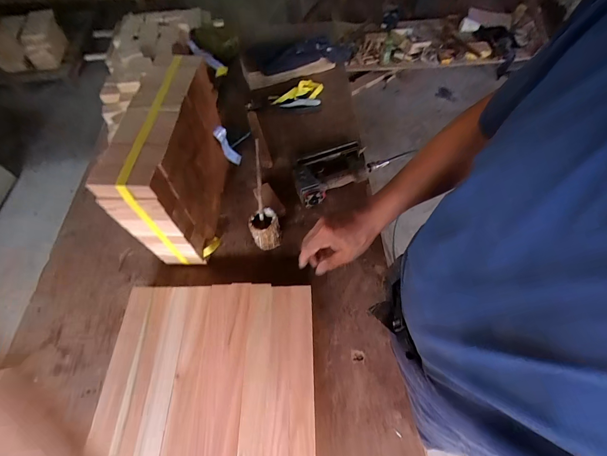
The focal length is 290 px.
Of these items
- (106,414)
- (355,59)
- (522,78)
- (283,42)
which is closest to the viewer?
(522,78)

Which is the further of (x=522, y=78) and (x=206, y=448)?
(x=206, y=448)

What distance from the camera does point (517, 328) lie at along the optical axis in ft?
0.68

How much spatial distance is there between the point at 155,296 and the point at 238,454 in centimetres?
34.1

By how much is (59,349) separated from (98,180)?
1.405 ft

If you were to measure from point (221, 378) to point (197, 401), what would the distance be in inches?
2.15

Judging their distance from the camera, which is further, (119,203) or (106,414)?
(106,414)

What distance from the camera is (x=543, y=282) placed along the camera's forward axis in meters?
0.19

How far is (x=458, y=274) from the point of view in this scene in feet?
0.92

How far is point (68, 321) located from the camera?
65.6 centimetres

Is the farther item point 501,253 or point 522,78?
point 522,78

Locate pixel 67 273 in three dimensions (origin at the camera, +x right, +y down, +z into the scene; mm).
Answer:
(-598, 115, 740)

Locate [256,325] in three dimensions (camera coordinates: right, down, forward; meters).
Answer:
(-0.093, 0.193, 0.580)

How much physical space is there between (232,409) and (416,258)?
41.9cm

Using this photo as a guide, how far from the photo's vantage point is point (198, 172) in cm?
63.9

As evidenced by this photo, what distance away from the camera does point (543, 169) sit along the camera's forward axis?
200 mm

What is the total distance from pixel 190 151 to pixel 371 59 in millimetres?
2278

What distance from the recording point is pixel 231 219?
79.1 centimetres

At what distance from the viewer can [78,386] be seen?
1.964 feet

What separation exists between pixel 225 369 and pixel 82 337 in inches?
13.57

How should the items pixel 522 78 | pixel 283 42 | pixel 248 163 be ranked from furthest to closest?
1. pixel 283 42
2. pixel 248 163
3. pixel 522 78

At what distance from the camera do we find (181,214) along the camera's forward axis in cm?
56.4

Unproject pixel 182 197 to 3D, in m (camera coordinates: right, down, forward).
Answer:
(-0.232, -0.058, 0.562)
